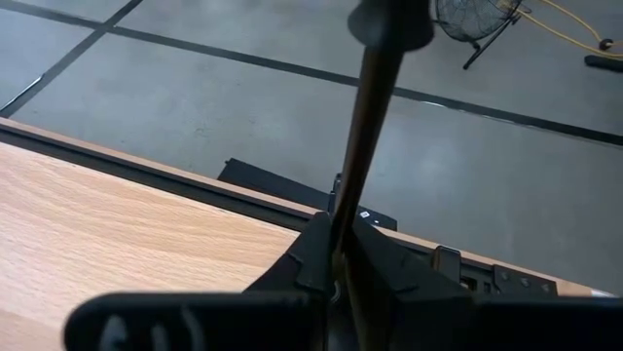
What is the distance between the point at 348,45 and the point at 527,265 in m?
1.506

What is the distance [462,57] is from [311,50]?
943mm

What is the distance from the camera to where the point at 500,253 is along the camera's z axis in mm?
1267

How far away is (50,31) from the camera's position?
1883mm

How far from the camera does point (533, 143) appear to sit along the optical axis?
5.227 ft

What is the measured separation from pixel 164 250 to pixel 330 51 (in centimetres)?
191.9

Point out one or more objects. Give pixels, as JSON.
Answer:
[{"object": "matte black candle stick holder", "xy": [375, 97]}]

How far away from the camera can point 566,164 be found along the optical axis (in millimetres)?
1532

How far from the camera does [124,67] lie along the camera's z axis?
5.739ft

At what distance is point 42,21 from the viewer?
1933 mm

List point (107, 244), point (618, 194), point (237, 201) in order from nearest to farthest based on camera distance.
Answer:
point (107, 244) < point (237, 201) < point (618, 194)

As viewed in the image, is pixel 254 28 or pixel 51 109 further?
pixel 254 28

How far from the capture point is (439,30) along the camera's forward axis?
2098 mm

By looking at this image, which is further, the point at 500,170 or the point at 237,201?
the point at 500,170

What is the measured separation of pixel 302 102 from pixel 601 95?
68.70 inches

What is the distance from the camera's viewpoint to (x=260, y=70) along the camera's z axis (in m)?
1.795

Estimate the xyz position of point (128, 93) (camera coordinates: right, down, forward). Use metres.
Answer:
(-0.955, -0.420, 1.643)

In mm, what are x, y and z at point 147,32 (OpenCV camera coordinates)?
(-1007, -869, 1938)
